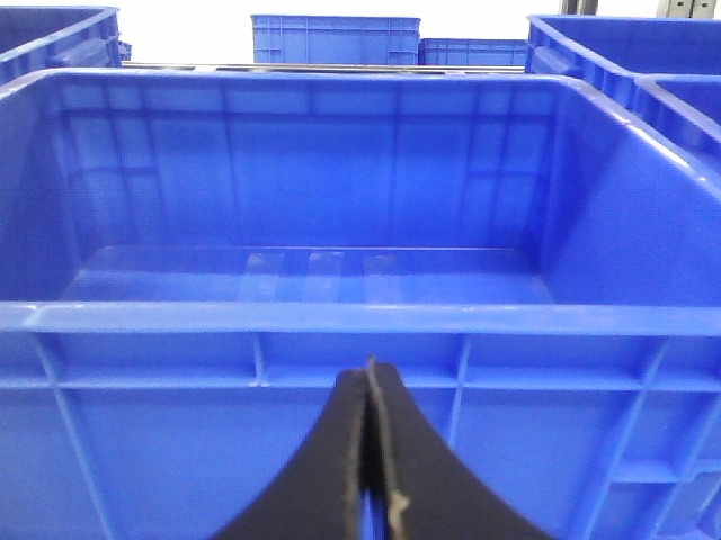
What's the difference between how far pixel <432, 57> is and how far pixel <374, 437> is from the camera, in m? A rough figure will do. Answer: About 1.19 meters
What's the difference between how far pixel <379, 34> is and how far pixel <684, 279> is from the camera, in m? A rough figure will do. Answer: About 0.88 meters
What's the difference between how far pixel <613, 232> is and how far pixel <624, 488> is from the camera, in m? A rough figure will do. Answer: About 0.13 meters
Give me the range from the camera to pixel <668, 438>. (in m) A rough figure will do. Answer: About 0.20 meters
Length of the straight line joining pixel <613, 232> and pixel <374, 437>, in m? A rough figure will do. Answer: About 0.29 meters
